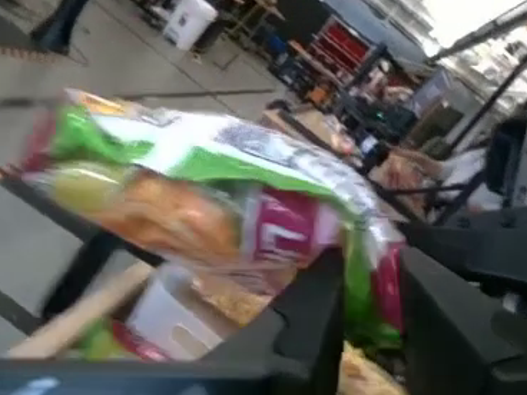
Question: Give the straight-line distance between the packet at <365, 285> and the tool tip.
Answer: roughly 0.2 in

